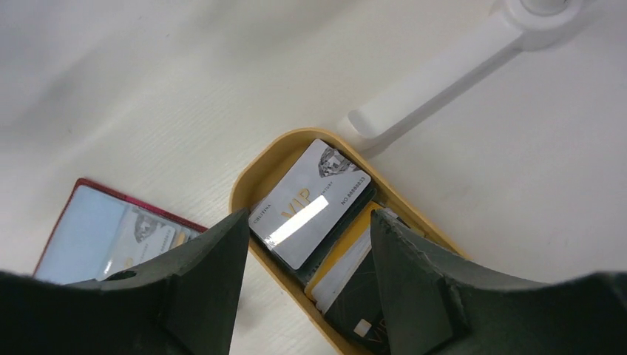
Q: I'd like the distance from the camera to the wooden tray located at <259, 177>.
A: The wooden tray located at <259, 177> sits about 252 millimetres away.
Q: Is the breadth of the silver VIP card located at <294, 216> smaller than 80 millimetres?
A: yes
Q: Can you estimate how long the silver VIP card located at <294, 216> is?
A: Maybe 86 millimetres.
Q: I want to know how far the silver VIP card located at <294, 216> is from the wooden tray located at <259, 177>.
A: 44 millimetres
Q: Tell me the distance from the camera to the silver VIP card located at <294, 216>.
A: The silver VIP card located at <294, 216> sits about 234 millimetres away.
